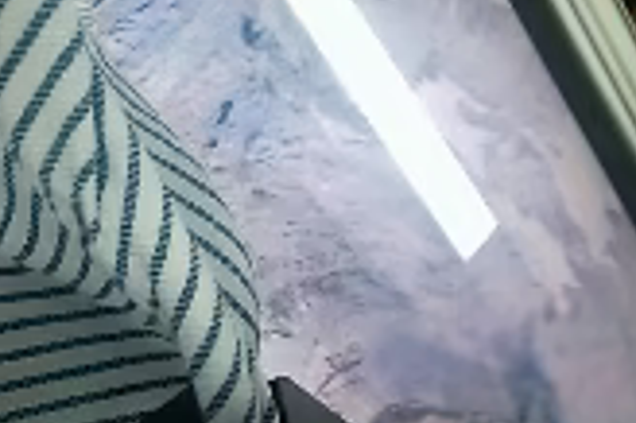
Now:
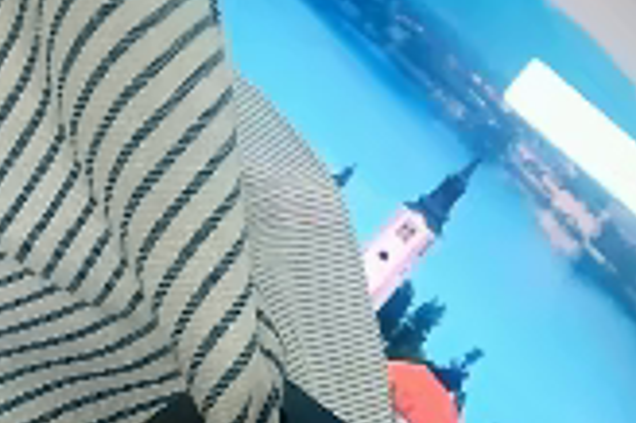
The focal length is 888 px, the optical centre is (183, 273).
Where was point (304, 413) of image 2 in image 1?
on the gripper
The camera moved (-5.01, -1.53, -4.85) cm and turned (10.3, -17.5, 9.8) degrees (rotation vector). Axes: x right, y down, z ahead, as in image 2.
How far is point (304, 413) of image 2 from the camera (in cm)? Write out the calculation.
Match in image 1: it moves with the camera, so can't triangulate
Depth ≈ 15.5 cm
